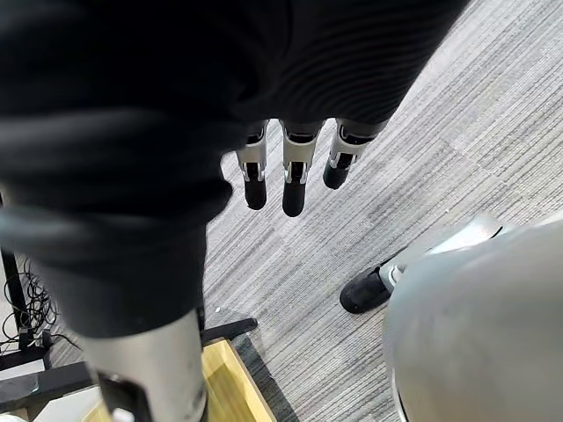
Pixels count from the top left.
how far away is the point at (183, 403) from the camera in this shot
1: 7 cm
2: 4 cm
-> 1
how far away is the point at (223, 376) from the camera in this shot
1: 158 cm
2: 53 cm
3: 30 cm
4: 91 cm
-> 2
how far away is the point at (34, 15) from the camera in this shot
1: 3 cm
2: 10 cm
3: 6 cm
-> 1
